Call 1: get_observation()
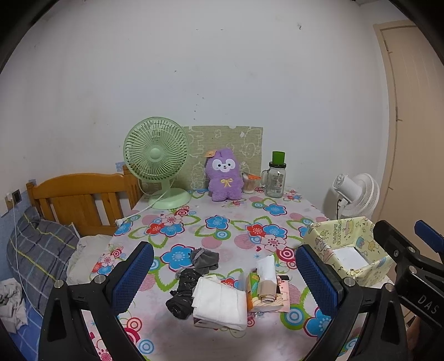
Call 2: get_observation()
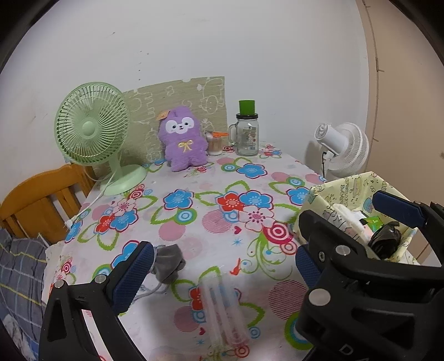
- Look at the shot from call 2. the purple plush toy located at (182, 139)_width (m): 0.13
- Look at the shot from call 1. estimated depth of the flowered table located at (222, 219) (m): 0.54
